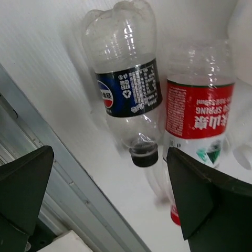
> What's farther from the viewpoint: pixel (184, 167) or the red-labelled bottle located at (196, 112)?
red-labelled bottle located at (196, 112)
> Checking: how far is the red-labelled bottle located at (196, 112) from pixel (109, 211)? [cm] Just the number.
18.6
> How far from the camera would you say the dark-labelled bottle located at (128, 89) is? [cm] Just the number.
17.0
